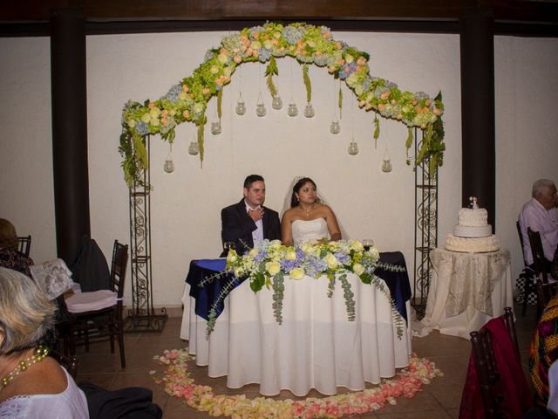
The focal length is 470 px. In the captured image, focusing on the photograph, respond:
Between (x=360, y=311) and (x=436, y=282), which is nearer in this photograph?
(x=360, y=311)

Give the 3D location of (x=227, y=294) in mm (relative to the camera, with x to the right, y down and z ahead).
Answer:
(-409, 682, 3789)

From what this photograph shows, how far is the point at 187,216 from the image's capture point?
6418 millimetres

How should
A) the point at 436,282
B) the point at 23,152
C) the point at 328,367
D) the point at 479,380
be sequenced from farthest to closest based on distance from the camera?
the point at 23,152 → the point at 436,282 → the point at 328,367 → the point at 479,380

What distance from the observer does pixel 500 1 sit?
6.03 metres

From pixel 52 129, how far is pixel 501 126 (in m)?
5.97

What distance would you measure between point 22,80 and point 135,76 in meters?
1.54

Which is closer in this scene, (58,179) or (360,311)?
(360,311)

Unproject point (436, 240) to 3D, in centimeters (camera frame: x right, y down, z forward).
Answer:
(210, 41, 629)

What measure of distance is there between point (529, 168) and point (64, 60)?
20.7ft

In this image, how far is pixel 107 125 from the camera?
6316 millimetres

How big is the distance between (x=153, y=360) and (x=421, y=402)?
2.54 meters

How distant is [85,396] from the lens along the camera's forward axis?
167 centimetres

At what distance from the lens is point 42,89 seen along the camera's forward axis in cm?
634

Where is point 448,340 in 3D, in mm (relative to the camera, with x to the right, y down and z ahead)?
(1816, 1396, 5055)

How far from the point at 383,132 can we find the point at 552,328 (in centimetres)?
479

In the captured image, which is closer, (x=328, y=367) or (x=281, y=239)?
(x=328, y=367)

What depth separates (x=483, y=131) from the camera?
584 cm

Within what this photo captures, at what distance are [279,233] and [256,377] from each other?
6.22ft

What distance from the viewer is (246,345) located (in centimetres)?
379

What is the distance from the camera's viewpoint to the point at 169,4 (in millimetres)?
5746

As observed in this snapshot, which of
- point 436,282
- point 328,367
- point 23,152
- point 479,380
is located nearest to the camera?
point 479,380

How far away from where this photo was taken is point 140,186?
6.24 m
